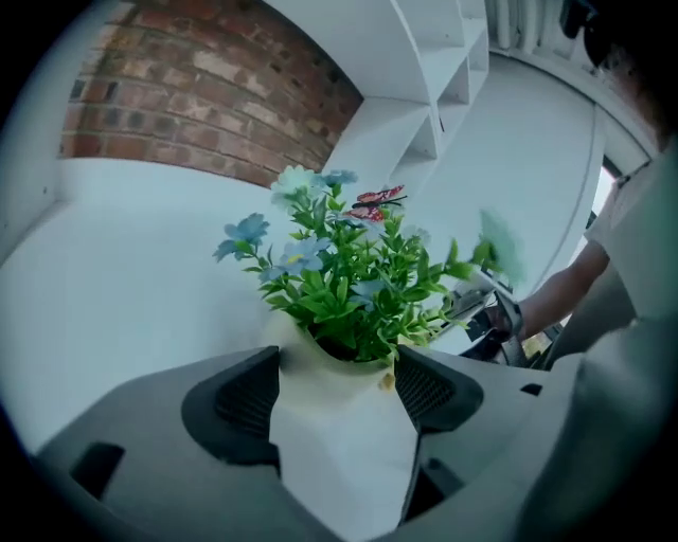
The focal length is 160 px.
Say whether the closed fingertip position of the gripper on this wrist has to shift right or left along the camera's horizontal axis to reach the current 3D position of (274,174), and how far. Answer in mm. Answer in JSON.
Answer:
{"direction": "left", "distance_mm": 223}

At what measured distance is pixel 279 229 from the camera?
16.37 inches

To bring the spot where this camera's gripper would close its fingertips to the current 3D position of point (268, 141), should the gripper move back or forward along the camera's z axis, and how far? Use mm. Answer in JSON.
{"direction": "forward", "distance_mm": 263}

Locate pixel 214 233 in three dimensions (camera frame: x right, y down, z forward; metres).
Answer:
(-0.240, -0.069, 0.256)

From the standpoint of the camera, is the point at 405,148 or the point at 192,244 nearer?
the point at 192,244

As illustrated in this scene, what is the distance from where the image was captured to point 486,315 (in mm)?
137

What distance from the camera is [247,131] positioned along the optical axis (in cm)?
31.6

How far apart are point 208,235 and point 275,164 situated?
1.121 ft

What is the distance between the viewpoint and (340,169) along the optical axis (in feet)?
1.466

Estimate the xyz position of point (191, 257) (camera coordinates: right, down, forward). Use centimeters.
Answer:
(-22.3, -1.8, 18.8)

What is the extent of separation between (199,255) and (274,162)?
396 mm

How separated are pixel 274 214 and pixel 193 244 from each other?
291 mm

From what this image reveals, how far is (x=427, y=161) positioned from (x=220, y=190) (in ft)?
2.352

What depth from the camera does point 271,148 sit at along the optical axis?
0.396m

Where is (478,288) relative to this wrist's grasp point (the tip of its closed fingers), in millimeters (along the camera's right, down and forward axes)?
(159, -30, 48)

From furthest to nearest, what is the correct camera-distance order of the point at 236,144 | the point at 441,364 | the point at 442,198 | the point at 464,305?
the point at 442,198 → the point at 236,144 → the point at 464,305 → the point at 441,364

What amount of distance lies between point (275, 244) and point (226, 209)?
16.4 cm

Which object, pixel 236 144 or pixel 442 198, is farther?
pixel 442 198

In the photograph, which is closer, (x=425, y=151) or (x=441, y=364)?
(x=441, y=364)

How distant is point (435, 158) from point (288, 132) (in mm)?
544

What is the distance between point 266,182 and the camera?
0.458 m

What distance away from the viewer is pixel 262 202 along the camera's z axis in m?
0.411

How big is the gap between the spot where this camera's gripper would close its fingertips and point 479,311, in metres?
0.146

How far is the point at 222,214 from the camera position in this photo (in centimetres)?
31.4

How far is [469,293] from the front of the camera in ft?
0.560

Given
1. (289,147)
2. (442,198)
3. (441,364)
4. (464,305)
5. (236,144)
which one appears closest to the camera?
(441,364)

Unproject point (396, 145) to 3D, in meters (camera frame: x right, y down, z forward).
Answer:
(0.149, -0.327, 0.346)
